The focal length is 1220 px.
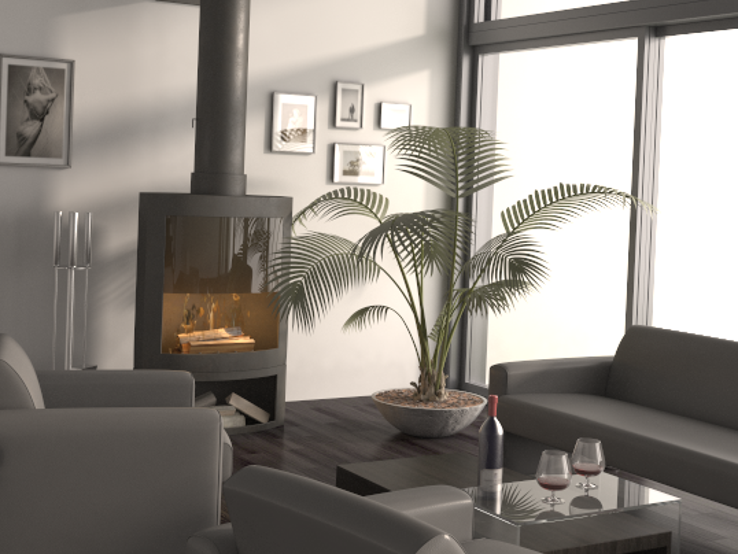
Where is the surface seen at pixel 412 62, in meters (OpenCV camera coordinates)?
(0.27, -1.35, 7.56)

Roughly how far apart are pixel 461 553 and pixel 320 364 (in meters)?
5.08

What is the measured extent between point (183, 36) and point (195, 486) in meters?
3.33

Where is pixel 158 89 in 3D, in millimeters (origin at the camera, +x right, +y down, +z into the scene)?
(-1171, -1043, 6742)

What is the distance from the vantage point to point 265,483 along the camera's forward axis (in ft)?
8.82

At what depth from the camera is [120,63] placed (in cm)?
662

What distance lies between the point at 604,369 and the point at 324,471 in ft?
4.60

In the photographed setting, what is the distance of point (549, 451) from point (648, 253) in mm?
2733

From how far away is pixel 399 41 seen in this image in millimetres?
7497

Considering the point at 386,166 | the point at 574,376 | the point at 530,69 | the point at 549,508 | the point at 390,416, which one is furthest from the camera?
the point at 530,69

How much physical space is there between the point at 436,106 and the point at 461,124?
0.64ft

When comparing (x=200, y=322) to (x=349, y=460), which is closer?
(x=349, y=460)

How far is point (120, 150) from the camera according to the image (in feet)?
21.9

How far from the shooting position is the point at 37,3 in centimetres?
636

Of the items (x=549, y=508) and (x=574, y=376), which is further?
(x=574, y=376)

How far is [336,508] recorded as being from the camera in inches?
98.5

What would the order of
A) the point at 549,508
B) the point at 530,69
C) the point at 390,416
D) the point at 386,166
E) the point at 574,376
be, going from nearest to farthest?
1. the point at 549,508
2. the point at 574,376
3. the point at 390,416
4. the point at 386,166
5. the point at 530,69

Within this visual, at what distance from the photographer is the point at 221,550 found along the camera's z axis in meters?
2.80

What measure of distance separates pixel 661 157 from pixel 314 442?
3.79 m

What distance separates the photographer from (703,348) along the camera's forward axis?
17.6ft

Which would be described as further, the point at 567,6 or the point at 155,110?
the point at 567,6

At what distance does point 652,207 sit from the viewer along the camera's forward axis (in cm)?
646

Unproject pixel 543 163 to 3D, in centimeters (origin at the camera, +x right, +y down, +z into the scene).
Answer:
(118, -76, 815)
